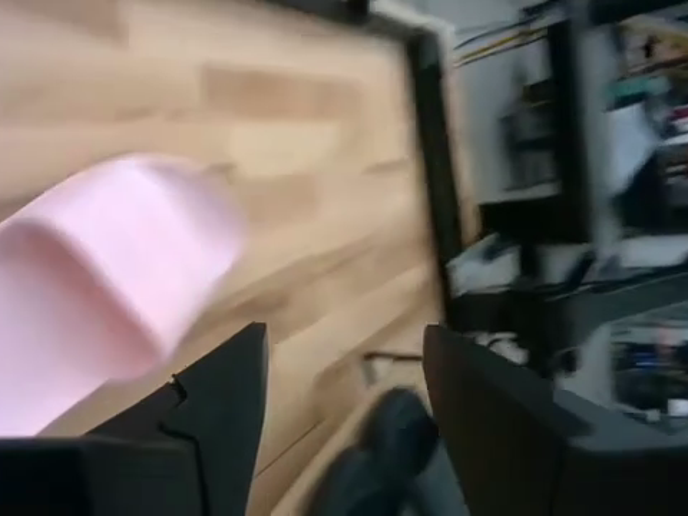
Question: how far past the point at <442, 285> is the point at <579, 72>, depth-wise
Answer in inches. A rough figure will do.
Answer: 8 inches

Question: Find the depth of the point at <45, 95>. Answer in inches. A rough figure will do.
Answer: 9 inches

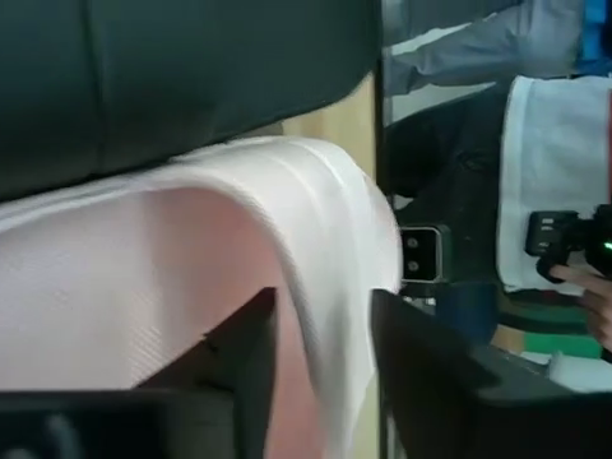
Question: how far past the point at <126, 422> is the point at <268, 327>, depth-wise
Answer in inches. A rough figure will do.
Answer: 2 inches

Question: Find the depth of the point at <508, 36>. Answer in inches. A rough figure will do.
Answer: 37 inches

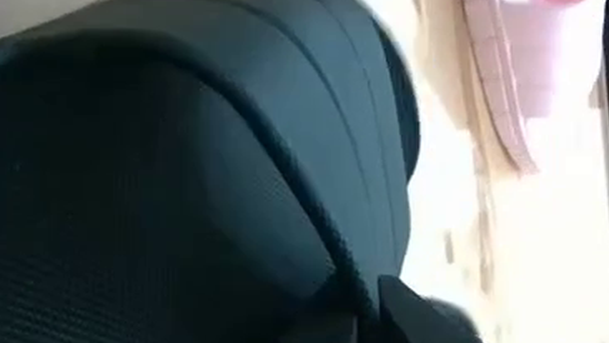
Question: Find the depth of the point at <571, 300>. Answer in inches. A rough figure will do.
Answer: 17 inches

